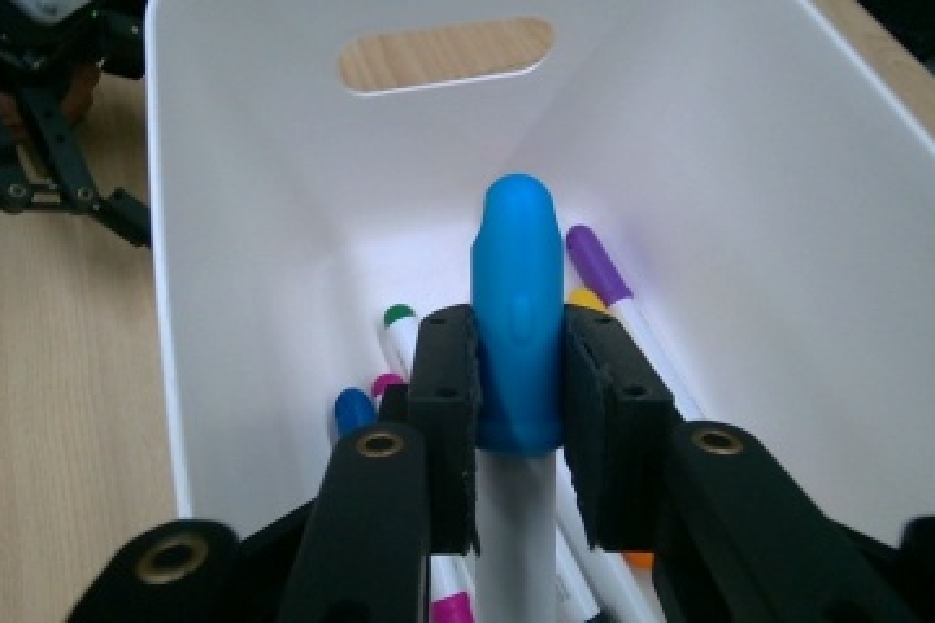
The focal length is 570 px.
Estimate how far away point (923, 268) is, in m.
0.149
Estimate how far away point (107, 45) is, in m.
0.245
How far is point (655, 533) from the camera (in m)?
0.075
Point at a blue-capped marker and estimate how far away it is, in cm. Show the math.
Location: (518, 242)
Endpoints: (476, 315), (562, 315)
Span in pixels = 562 − 476 = 86 px
True span ≈ 1.5 cm
Depth = focal length × true span / span in pixels = 570 × 1.5 / 86 = 9.9 cm
